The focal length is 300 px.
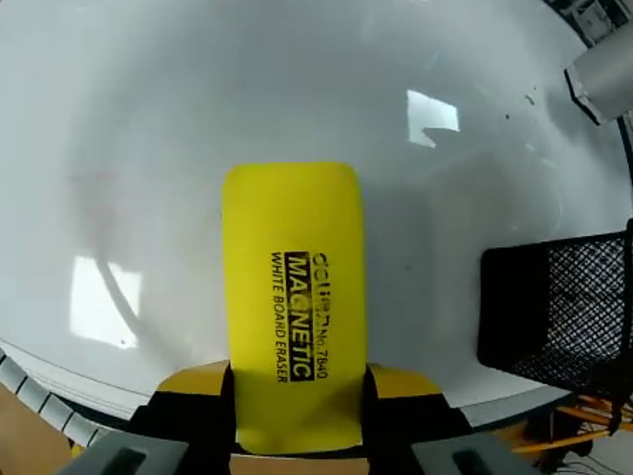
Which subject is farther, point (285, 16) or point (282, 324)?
point (285, 16)

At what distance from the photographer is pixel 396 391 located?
79 mm

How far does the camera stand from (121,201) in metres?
0.12

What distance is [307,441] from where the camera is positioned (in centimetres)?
8.4

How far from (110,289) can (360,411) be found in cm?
11.8

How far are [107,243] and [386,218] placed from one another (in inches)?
5.37

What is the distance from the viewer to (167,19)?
0.13 metres

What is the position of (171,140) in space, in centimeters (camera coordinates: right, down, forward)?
(-7.0, -4.7, 12.7)

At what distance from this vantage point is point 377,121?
15.4 cm

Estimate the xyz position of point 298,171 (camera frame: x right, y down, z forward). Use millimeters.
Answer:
(-6, -21, 95)

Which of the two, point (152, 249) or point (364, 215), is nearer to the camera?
point (152, 249)

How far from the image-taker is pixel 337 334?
90 mm

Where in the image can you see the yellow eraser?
(295, 295)

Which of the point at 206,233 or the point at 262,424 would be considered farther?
the point at 206,233

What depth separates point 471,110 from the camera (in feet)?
0.57

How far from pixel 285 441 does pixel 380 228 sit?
10.5 cm

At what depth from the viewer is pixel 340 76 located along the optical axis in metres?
0.15

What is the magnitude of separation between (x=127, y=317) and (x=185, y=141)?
0.289 feet
